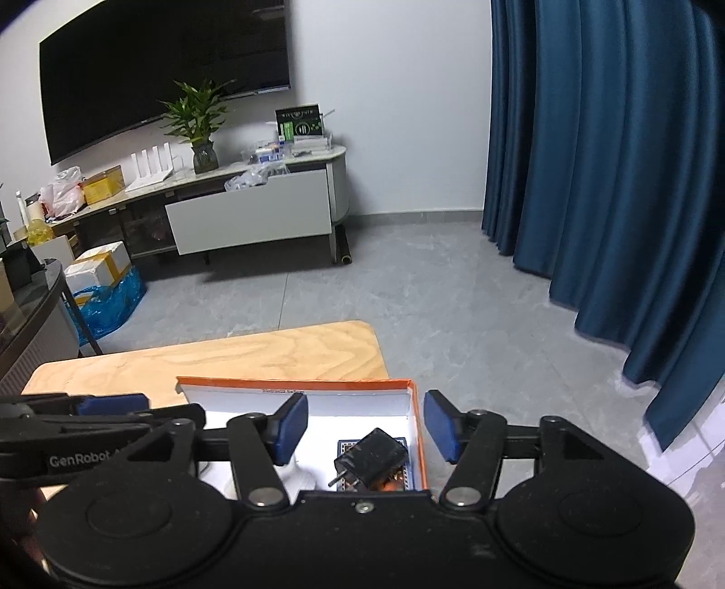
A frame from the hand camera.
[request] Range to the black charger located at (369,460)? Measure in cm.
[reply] 23.3
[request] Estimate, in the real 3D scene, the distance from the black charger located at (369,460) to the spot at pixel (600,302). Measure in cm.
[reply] 94.8
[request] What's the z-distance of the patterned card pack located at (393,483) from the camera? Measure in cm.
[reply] 23.1
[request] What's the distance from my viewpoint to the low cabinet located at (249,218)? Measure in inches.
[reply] 43.8
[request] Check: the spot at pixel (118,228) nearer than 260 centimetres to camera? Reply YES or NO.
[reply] YES
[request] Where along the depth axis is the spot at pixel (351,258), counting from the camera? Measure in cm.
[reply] 140.7
